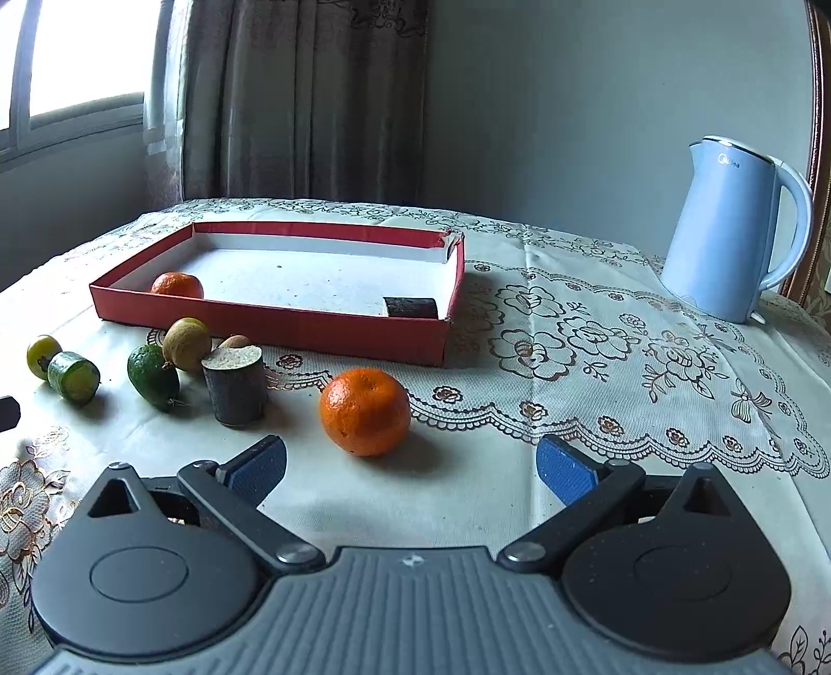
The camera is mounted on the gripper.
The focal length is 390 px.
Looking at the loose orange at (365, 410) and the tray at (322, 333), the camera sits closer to the loose orange.
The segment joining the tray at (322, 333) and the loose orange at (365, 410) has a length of four inches.
